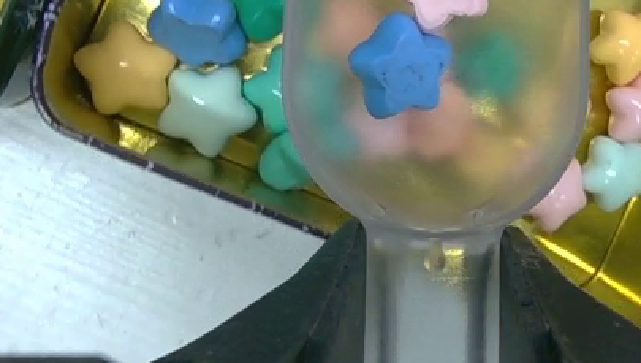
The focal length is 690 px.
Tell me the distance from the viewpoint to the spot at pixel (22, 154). 194 millimeters
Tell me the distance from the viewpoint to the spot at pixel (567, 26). 124 millimeters
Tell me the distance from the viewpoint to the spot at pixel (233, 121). 182 millimeters
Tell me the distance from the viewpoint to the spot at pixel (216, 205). 204 millimeters
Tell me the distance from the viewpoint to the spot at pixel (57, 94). 152 millimeters
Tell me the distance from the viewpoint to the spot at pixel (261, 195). 165 millimeters
